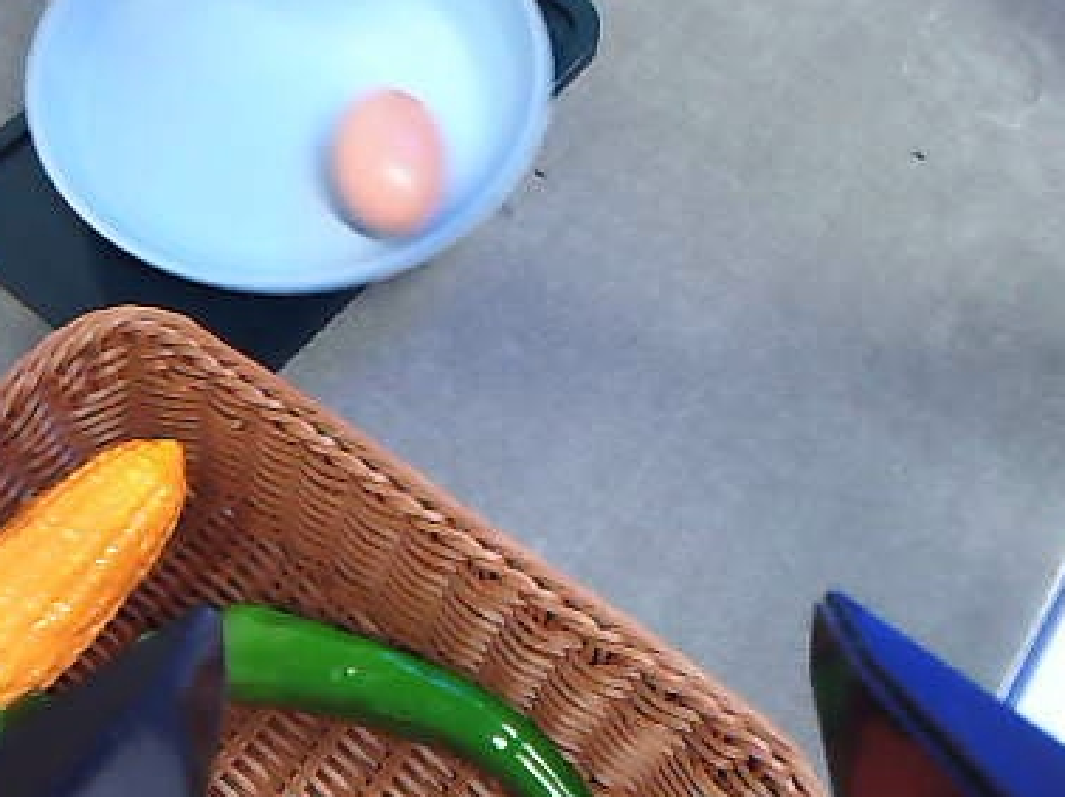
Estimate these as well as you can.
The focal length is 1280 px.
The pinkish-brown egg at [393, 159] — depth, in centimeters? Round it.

52 cm

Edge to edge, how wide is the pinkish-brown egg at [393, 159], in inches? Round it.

2 in

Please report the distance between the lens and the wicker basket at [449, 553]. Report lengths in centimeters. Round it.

41 cm

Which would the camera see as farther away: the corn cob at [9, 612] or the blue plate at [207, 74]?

the blue plate

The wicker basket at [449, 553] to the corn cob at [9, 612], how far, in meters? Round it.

0.14 m

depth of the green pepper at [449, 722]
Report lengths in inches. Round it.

16 in

